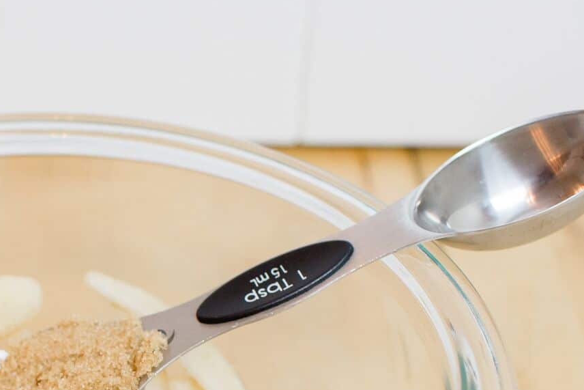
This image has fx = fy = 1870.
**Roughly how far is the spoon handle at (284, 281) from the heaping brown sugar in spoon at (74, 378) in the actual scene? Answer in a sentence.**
From the spoon handle at (284, 281) to the heaping brown sugar in spoon at (74, 378) it is 2.3 inches.

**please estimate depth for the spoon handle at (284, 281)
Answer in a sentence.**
From the lens, the spoon handle at (284, 281) is about 18.2 inches away.

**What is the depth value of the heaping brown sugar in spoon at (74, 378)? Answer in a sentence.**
The heaping brown sugar in spoon at (74, 378) appears at a camera distance of 18.0 inches.

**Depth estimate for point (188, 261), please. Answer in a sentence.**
The distance from the camera to point (188, 261) is 20.4 inches.

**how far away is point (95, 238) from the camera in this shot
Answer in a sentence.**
Measured from the camera, point (95, 238) is 20.6 inches away.

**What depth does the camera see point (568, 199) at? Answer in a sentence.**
The distance between the lens and point (568, 199) is 17.9 inches.

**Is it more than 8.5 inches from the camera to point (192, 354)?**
yes

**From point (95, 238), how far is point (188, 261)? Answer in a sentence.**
The Euclidean distance from point (95, 238) to point (188, 261) measures 1.1 inches.

